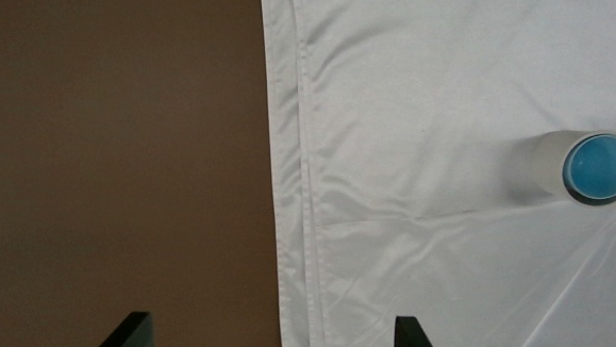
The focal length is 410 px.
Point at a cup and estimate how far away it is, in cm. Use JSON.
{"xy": [588, 168], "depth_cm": 49.5}
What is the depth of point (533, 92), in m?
0.55
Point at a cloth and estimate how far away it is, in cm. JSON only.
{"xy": [420, 60], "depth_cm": 55.7}
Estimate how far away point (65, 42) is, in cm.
58.4
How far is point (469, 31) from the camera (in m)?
0.55
